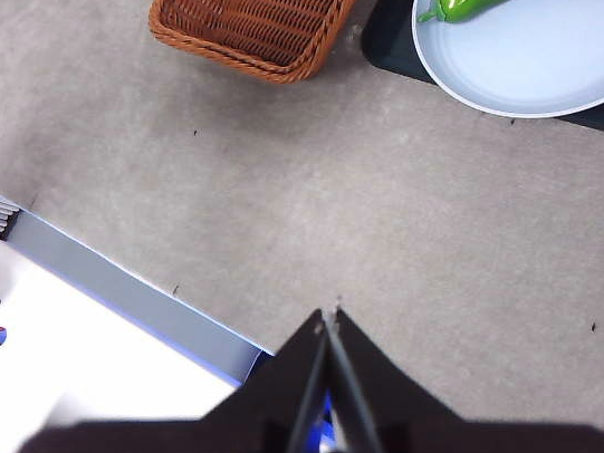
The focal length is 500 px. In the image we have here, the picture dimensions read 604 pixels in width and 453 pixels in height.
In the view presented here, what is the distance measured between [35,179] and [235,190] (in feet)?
0.85

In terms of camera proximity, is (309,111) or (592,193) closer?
(592,193)

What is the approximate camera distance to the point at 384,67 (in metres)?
0.45

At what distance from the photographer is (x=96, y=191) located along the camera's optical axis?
21.52 inches

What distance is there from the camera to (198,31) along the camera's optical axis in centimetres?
51.3

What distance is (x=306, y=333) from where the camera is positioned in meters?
0.11

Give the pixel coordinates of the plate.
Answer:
(566,59)

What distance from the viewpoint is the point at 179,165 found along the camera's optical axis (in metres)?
0.51

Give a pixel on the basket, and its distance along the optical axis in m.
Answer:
(257,9), 0.504 m

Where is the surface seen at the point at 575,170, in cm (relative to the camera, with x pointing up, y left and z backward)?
(4.2, -20.4, -36.7)

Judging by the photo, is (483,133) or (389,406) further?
(483,133)

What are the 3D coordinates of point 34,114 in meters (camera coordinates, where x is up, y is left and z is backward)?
(0.132, 0.315, -0.613)

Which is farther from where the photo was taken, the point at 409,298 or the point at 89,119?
the point at 89,119

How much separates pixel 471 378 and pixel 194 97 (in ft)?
1.23

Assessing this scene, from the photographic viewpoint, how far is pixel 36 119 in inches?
23.99

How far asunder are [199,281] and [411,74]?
26.7cm

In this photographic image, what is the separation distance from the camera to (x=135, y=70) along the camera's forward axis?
22.31 inches

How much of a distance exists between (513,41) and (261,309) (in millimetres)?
305

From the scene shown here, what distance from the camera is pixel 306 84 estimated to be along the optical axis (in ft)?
1.56
